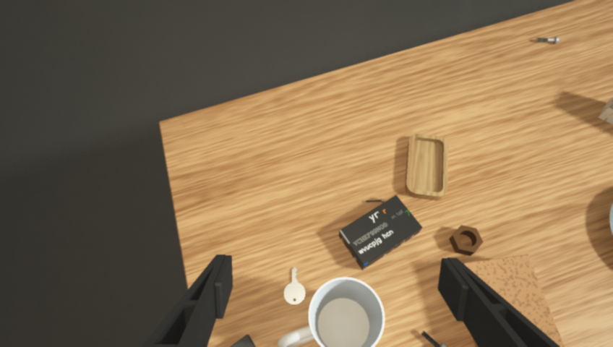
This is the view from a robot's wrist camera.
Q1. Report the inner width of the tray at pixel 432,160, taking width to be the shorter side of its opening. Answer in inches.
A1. 1.7

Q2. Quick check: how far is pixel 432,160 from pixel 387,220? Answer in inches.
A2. 4.8

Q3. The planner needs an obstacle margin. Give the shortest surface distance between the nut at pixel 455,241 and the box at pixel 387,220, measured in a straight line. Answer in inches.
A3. 1.5

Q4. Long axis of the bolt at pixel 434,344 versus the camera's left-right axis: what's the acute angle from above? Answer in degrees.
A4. 44

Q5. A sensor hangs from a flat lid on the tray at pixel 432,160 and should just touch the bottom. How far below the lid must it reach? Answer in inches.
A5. 0.3

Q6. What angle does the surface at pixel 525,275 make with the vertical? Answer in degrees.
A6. 90

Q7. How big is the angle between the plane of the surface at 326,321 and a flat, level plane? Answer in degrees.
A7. 0

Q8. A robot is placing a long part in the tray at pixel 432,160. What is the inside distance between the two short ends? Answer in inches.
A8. 3.3

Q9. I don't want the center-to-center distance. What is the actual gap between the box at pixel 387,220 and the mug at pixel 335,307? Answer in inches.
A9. 1.4

